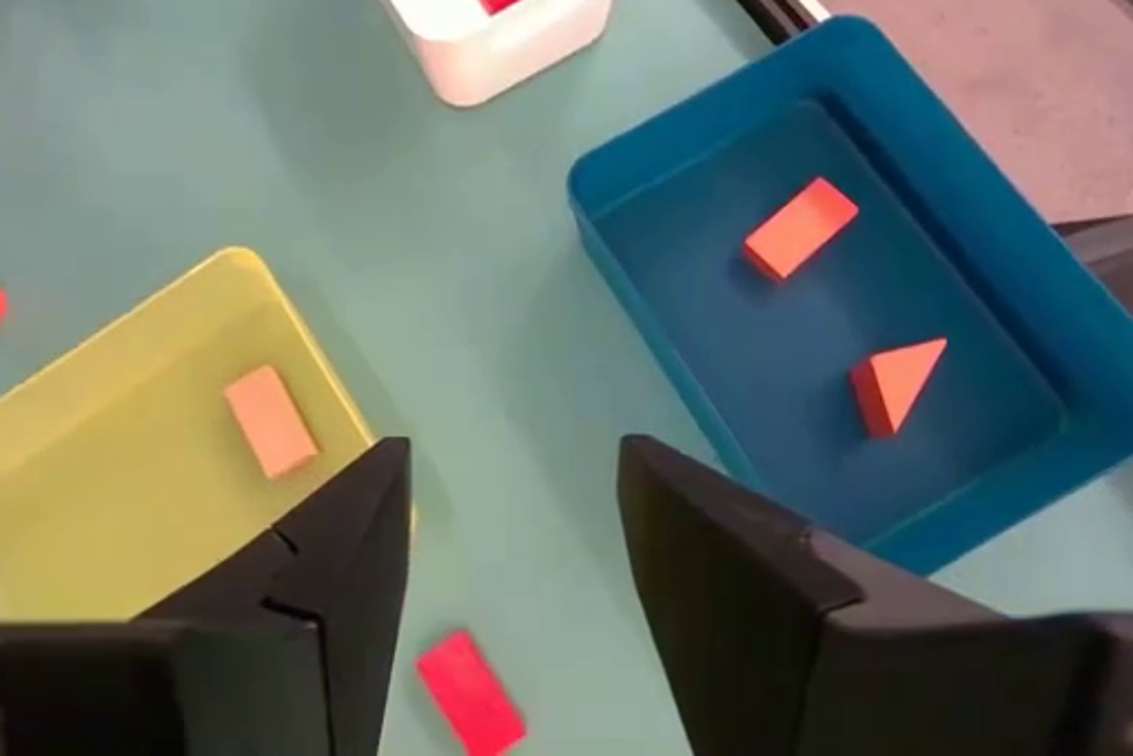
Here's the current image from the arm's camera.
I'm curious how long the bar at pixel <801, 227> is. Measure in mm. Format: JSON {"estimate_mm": 64}
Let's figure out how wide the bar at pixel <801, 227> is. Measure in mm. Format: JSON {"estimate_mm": 31}
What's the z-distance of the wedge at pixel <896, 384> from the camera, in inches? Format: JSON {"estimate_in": 14.5}
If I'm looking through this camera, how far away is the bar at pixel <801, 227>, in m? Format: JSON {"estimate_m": 0.410}
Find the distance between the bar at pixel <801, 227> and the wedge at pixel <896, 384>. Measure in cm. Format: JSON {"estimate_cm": 10.2}
